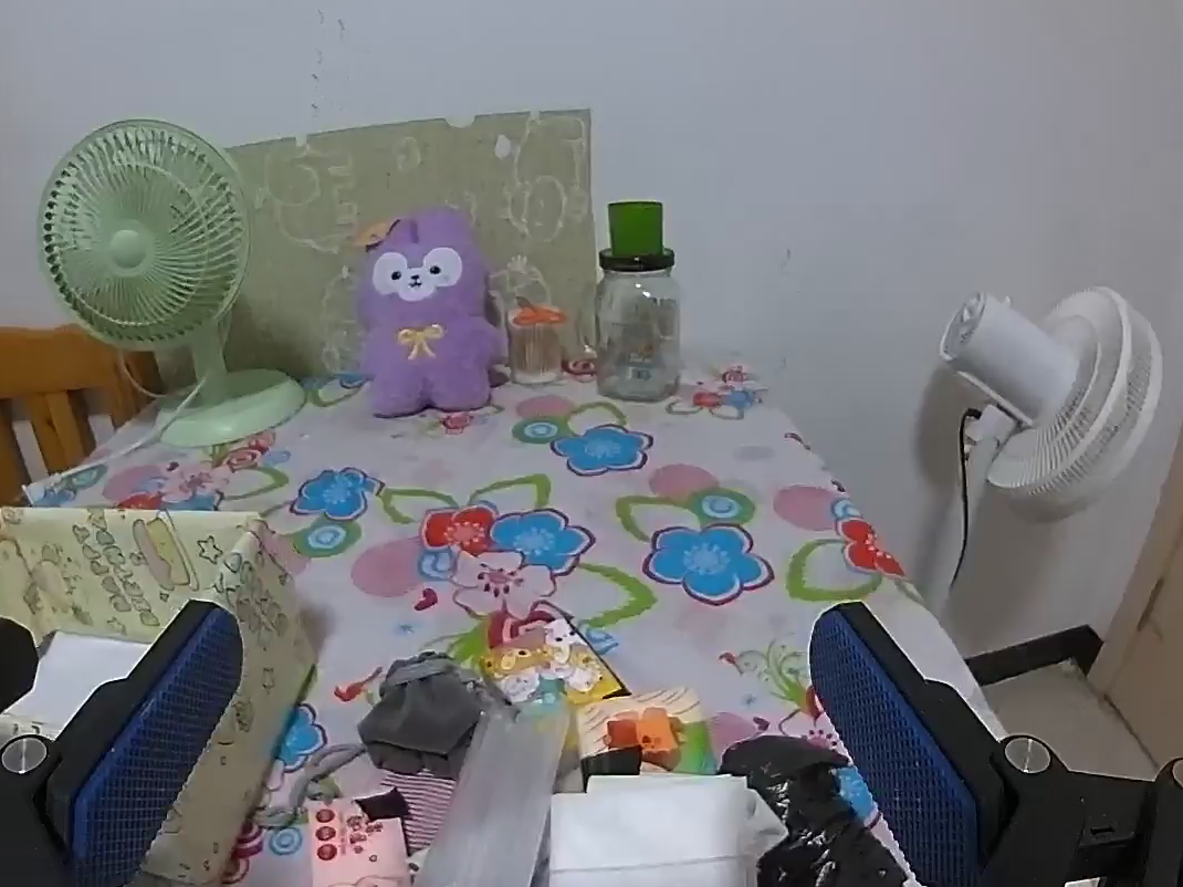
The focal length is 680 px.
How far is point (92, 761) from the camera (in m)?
0.064
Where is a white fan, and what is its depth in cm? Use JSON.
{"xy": [1075, 381], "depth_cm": 57.9}
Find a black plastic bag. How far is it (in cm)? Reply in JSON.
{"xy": [829, 875], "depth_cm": 18.0}
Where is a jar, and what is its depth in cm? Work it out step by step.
Position in the image: (639, 291)
Opposite edges: (638, 254), (638, 399)
Size in pixels = 399 − 254 = 145 px
Actual size ≈ 14.1 cm
Distance from the camera = focal length × actual size ÷ size in pixels = 680 × 14.1 ÷ 145 = 66.1 cm
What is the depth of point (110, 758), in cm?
6.6
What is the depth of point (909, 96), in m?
0.670
